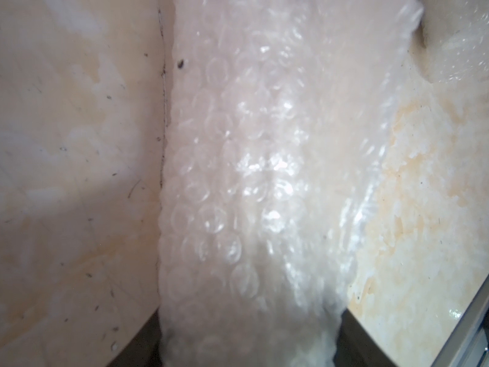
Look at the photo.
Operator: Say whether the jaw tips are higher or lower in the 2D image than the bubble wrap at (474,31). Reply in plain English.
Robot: In the 2D image, the jaw tips appear lower than the bubble wrap at (474,31).
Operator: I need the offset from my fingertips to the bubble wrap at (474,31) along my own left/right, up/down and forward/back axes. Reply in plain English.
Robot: The hand-frame displacement from the fingertips to the bubble wrap at (474,31) is 0.206 meters right, 0.118 meters up and 0.165 meters forward.
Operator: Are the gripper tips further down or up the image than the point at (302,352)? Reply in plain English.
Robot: The gripper tips are further up in the image.
